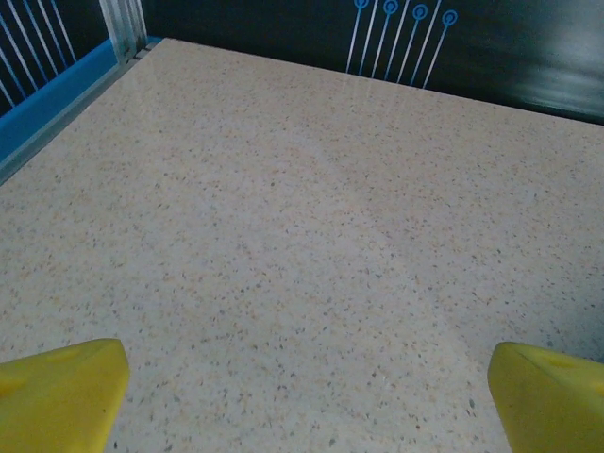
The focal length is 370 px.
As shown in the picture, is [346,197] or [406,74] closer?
[346,197]

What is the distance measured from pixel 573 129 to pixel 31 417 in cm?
59.8

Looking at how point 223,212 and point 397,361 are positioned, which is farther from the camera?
point 223,212

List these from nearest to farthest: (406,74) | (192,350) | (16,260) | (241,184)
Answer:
(192,350)
(16,260)
(241,184)
(406,74)

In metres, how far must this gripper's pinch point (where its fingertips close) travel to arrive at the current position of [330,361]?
0.162

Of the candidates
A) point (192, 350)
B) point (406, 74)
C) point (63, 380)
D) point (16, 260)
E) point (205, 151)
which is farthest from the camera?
point (406, 74)

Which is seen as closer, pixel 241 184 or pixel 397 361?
pixel 397 361

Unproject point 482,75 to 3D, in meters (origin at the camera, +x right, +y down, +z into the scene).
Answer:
(0.246, -0.205, 0.495)

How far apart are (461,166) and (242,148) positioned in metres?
0.236

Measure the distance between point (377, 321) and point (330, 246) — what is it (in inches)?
2.88

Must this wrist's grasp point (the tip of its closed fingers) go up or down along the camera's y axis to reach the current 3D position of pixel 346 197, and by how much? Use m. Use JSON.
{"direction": "up", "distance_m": 0.061}

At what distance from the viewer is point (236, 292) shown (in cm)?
27.1

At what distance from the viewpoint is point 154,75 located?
45.9 cm

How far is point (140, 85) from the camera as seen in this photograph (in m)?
0.441

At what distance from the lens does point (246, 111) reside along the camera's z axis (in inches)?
16.73

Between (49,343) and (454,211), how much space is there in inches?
13.44

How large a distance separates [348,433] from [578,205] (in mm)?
336

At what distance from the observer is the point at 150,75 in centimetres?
45.6

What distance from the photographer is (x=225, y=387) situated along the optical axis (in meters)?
0.227

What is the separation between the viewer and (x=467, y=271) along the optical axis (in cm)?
30.5

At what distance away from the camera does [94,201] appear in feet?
1.031

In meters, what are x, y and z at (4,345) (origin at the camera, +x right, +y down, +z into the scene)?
(-0.188, 0.076, 0.229)

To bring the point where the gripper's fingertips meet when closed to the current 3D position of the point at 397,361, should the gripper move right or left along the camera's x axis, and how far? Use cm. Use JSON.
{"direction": "right", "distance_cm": 6.4}

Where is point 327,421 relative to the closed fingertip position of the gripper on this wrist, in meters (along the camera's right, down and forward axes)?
(0.014, 0.083, 0.127)

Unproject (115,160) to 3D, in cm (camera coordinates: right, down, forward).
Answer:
(-17.9, -6.3, 35.0)

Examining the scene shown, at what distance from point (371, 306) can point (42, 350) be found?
0.726 feet

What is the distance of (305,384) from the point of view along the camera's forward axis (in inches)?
9.15
